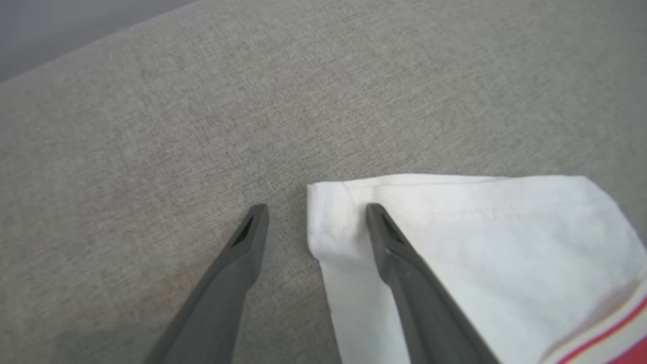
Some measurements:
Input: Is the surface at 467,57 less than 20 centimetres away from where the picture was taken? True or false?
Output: true
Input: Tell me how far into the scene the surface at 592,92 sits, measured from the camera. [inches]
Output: 5.9 inches
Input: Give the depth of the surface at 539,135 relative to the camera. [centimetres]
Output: 13.2 centimetres
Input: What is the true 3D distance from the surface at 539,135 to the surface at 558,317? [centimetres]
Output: 9.4 centimetres
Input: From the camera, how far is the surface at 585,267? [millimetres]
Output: 121 millimetres
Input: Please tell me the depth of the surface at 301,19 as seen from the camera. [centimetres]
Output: 11.8 centimetres
